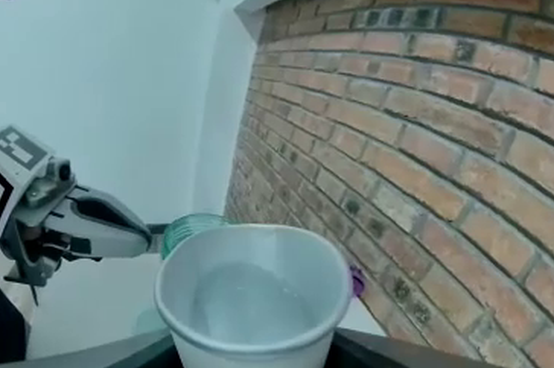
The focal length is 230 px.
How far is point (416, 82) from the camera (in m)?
0.324
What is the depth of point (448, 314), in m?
0.280
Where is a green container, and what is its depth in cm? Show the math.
Location: (186, 225)
Opposite edges: (161, 244), (216, 214)
Span in pixels = √((216 − 161)² + (244 − 214)²) = 63 px
True span ≈ 4.4 cm
Distance from the camera = focal length × true span ÷ span in pixels = 230 × 4.4 ÷ 63 = 16.1 cm
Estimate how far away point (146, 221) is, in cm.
150.1
